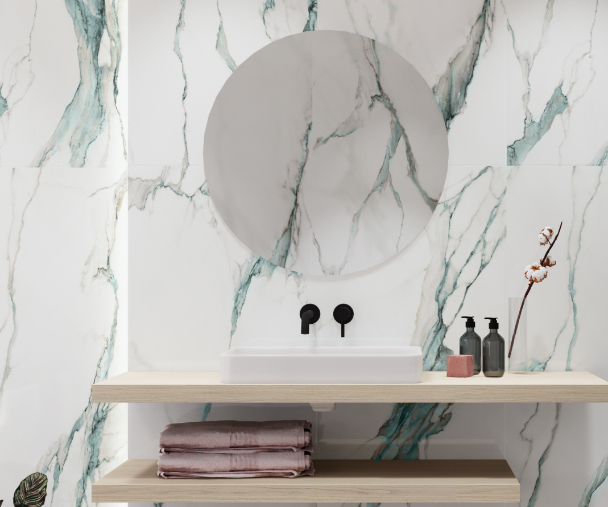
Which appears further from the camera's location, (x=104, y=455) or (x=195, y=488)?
(x=104, y=455)

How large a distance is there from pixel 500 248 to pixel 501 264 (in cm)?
5

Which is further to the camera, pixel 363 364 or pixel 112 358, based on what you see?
pixel 112 358

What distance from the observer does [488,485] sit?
284cm

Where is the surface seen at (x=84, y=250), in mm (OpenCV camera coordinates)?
(-708, -11, 3484)

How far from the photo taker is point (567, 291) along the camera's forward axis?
3243mm

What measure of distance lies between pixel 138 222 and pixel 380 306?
2.66 ft

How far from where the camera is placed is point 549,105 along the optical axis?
325 cm

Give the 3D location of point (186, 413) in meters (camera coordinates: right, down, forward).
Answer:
(-0.36, 0.51, 3.34)

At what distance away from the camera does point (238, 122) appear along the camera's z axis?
131 inches

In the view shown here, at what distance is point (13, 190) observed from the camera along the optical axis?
11.5 feet

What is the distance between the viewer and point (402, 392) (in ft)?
9.32

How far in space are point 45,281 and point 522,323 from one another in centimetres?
155

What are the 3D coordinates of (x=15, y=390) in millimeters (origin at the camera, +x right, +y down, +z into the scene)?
(-927, 444, 3493)

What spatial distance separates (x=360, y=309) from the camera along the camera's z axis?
10.8 ft

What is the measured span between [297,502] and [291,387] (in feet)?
1.48

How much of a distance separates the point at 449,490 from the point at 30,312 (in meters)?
1.51

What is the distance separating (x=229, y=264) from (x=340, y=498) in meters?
0.86

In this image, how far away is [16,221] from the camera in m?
3.50

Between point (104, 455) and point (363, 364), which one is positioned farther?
point (104, 455)

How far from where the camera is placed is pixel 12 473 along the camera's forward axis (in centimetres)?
349
